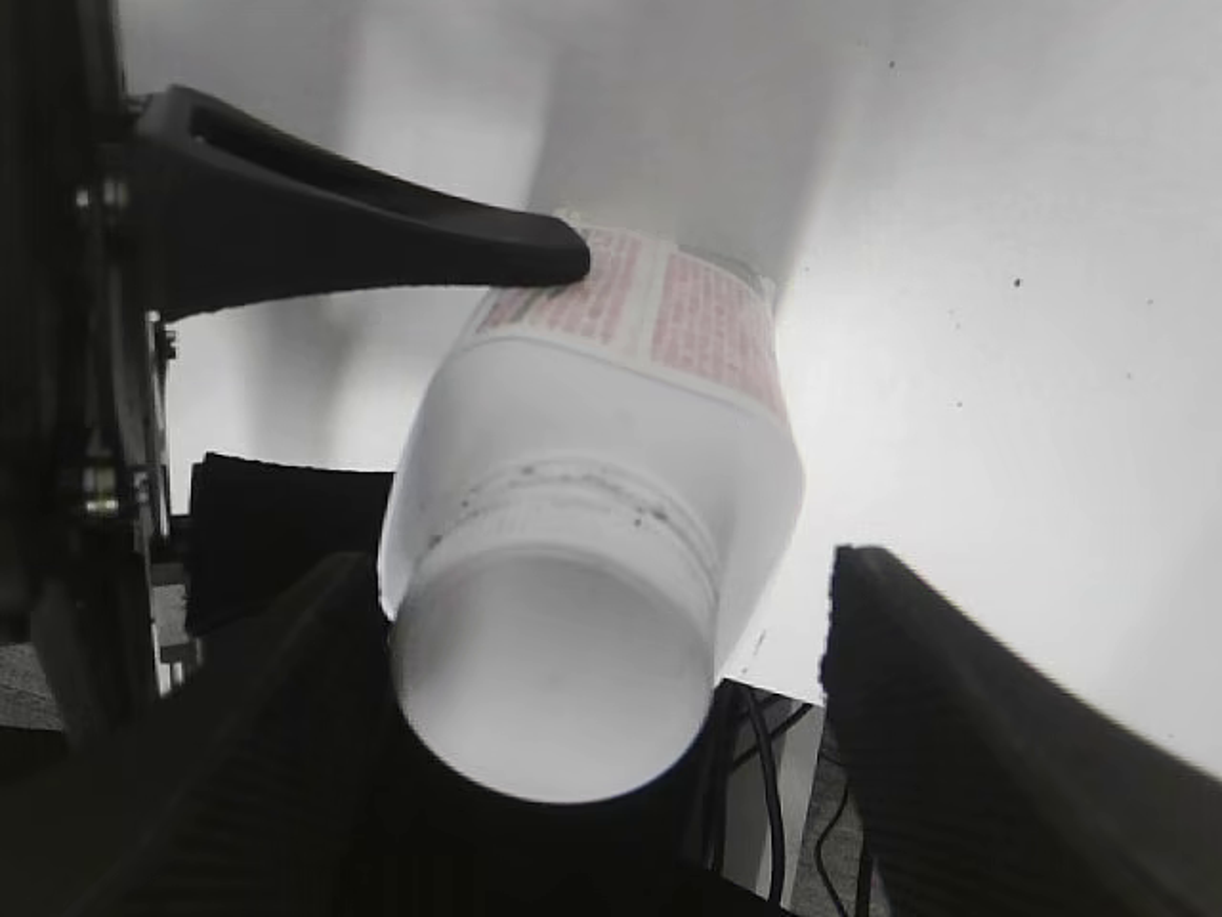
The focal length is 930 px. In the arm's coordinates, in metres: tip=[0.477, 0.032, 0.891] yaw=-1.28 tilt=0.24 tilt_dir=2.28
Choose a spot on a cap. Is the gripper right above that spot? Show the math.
Cap: at (556, 690)
Going straight down, the gripper lands at: (606, 619)
Error right in the picture ≈ -0.004 m
Error up in the picture ≈ -0.001 m
Picture right, in the arm's axes = (cos(yaw), sin(yaw)) = (cos(-1.28), sin(-1.28)) = (0.287, -0.958)
Picture up, in the arm's axes = (-sin(yaw), cos(yaw)) = (0.958, 0.287)
Move = error right × picture right + error up × picture up = -0.004 × (0.287, -0.958) + (-0.001) × (0.958, 0.287) = (-0.002, 0.004) m
Target = tip + move = (0.477, 0.032) + (-0.002, 0.004) = (0.475, 0.036) m
Length of the move = √((-0.002)² + 0.004²) = 0.004 m
Lined up (within 0.02 m)? 0.004 < 0.02, so yes
